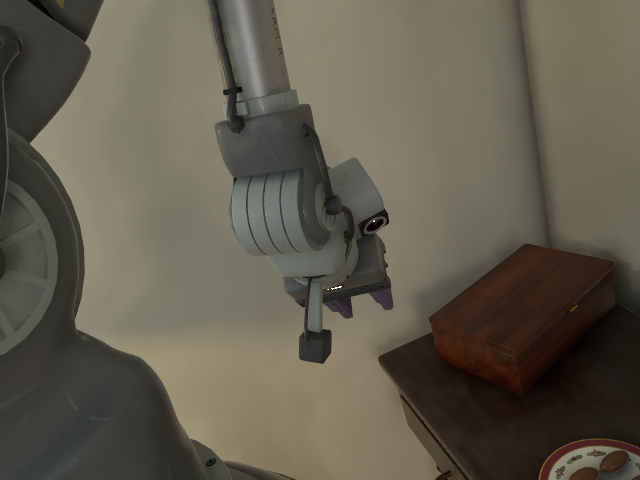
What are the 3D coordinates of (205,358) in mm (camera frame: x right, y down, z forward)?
(-189, 196, 962)

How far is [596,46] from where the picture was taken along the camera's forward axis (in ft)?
2.684

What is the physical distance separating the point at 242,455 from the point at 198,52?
0.689 m

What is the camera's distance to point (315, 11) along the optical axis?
0.842 meters

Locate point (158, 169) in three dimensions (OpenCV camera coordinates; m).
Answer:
(-0.234, -0.102, 0.843)

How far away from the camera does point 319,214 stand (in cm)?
43.8

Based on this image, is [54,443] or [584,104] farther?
[584,104]

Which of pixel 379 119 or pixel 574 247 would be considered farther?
pixel 574 247

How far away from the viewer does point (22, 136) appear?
22.4 cm

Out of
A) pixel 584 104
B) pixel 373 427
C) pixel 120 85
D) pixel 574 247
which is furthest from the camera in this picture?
pixel 373 427

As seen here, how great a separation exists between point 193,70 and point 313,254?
1.468 feet

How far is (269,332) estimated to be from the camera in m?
0.984

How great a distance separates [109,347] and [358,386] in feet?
2.866

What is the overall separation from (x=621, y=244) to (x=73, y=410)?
2.983 feet

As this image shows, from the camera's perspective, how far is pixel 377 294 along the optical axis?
1.988 feet

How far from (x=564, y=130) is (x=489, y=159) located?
127mm

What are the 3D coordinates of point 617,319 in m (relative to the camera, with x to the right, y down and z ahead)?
(0.472, 0.126, 0.925)

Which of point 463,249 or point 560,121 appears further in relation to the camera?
point 463,249

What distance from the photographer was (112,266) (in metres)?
0.867

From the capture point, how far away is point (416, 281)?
1044mm

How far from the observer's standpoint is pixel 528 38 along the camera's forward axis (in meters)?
0.948

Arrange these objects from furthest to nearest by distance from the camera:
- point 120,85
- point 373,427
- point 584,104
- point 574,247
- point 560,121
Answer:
point 373,427
point 574,247
point 560,121
point 584,104
point 120,85

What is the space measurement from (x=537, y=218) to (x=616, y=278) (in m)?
0.178
